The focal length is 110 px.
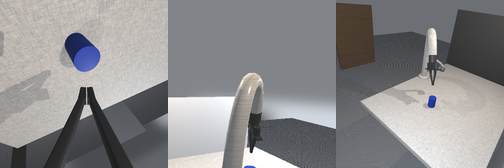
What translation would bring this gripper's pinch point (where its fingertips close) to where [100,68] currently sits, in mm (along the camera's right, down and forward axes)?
(43, -49, 179)

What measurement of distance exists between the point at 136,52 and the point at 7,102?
361mm

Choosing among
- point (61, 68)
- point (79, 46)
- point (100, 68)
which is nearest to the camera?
point (79, 46)

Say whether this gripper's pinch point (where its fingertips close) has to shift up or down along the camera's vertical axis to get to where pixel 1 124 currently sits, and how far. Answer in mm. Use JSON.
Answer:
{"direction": "down", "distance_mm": 107}

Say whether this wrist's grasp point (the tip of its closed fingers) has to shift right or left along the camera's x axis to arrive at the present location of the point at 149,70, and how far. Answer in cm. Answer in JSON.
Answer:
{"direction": "right", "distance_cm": 23.3}

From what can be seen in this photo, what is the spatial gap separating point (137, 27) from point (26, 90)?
0.30 m

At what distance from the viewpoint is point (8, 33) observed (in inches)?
6.66

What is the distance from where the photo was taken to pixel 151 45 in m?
0.30

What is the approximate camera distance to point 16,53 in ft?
0.63

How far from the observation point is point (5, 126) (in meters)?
0.31

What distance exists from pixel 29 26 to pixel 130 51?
24.6 centimetres

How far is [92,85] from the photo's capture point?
322mm

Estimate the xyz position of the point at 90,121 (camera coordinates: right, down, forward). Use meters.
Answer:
(0.139, 0.801, 2.279)

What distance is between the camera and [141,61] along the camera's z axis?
0.33 meters

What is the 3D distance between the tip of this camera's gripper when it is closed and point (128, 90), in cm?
35.6

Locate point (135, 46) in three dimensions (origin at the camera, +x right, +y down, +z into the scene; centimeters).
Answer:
(13.7, -10.1, 28.2)

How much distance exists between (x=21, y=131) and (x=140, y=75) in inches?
17.97

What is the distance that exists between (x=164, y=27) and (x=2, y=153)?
269.7 cm

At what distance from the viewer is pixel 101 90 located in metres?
0.36

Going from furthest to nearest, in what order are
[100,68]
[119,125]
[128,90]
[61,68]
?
[119,125], [128,90], [100,68], [61,68]

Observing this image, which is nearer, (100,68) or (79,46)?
(79,46)

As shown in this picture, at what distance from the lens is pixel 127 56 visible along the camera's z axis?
0.29 metres

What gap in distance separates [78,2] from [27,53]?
0.413 ft

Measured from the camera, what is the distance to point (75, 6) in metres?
0.18

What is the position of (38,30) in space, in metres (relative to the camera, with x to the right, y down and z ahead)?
(-0.078, -0.092, 0.180)
